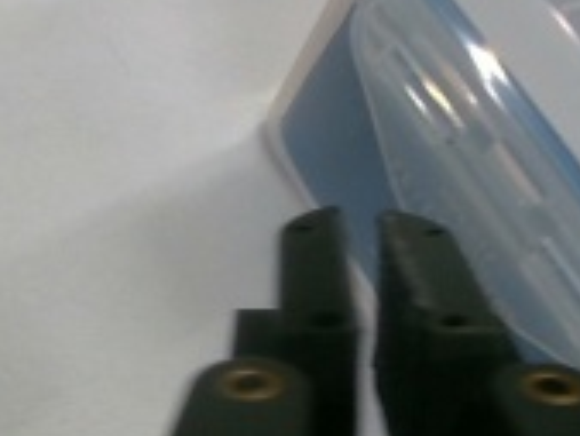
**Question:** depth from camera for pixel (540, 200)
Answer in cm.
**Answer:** 12.4

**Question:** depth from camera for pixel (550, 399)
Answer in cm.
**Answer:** 7.2

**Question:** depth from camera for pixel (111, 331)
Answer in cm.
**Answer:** 14.9

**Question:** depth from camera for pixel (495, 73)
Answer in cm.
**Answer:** 12.7

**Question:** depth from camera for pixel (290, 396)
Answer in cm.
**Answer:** 7.3

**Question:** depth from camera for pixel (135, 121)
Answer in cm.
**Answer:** 17.8

